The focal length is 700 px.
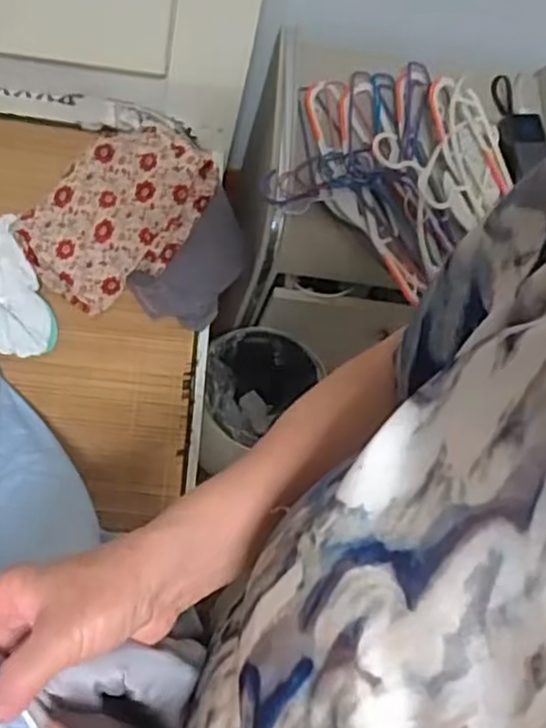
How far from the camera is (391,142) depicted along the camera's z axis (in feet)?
3.511

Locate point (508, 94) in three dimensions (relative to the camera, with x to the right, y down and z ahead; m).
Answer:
(0.382, -0.450, 1.222)

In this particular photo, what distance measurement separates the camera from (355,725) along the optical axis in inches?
9.98

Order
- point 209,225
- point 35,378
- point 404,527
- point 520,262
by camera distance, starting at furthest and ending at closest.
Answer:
point 209,225, point 35,378, point 520,262, point 404,527

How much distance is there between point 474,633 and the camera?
242mm

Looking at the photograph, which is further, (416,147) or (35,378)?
(416,147)

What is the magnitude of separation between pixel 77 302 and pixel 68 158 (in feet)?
0.882

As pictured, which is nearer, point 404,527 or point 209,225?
point 404,527

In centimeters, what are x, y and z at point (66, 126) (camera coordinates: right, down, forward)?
(-33.1, -38.0, 106.9)

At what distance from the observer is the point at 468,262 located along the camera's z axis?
1.126ft

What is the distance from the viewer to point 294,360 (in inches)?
44.64

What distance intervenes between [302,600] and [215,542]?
10.3 cm

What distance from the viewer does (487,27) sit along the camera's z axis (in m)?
1.342

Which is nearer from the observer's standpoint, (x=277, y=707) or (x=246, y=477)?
(x=277, y=707)

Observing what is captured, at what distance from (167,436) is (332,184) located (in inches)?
17.23

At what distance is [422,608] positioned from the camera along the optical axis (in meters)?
0.254

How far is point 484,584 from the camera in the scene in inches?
9.58

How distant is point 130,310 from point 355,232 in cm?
35.1

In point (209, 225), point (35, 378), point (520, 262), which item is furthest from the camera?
point (209, 225)

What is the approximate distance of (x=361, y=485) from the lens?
292mm

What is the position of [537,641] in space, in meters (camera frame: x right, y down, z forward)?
(0.078, 0.084, 0.228)

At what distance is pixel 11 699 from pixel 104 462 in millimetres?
541

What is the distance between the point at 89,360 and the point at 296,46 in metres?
0.613
